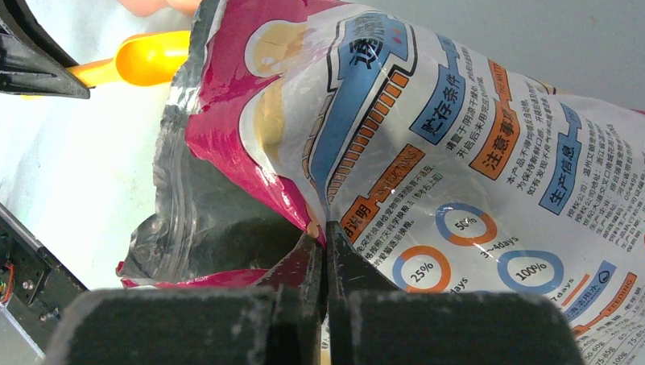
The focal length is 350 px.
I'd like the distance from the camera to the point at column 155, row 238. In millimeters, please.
217 mm
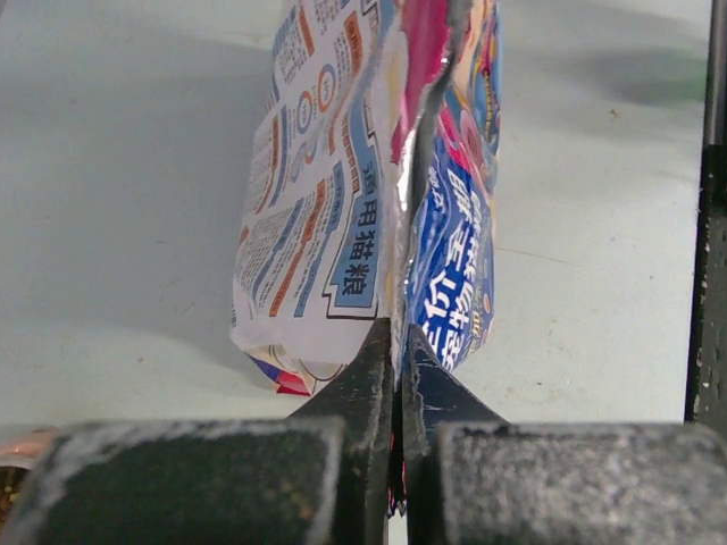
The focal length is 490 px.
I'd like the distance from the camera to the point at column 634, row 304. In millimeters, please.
393 mm
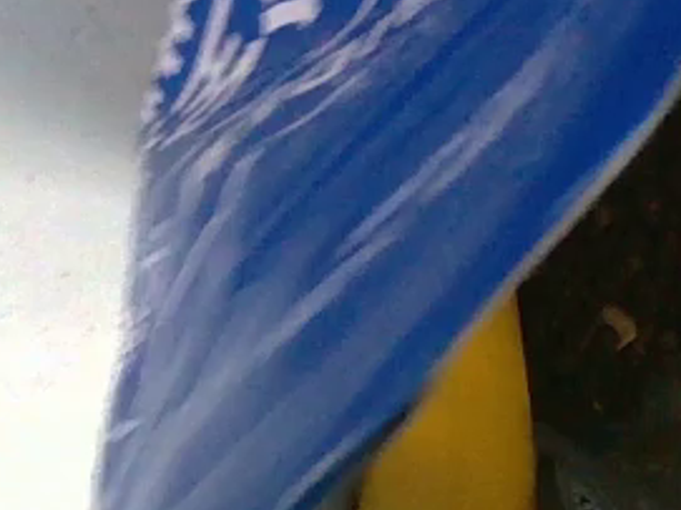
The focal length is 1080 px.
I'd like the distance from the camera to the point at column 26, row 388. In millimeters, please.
233 mm
